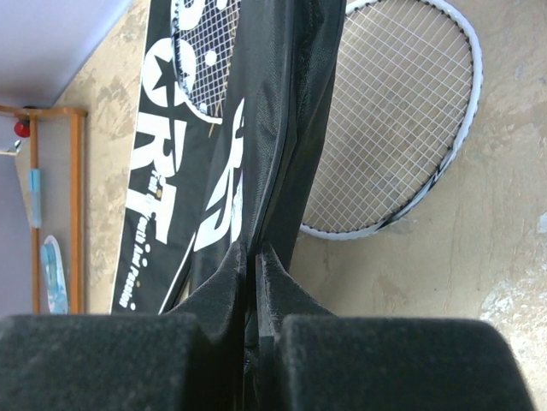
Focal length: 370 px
Operator: Where along the depth axis is pixel <72, 49>, counting from the camera? Give it in cm. Tell me briefly.
Robot: 62.4 centimeters from the camera.
Operator: The white-framed racket @ <399, 128> — depth? Give it in cm. Tell me briefly.
Robot: The depth is 34.1 centimeters.
Operator: what is distance of pixel <216, 77> to the camera
Give it in cm. Tell me briefly.
Robot: 45.0 centimeters.
